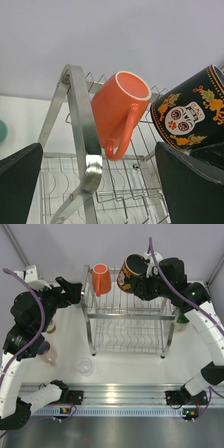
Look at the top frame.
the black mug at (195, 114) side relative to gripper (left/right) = right
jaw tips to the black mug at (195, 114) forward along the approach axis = 0.105 m
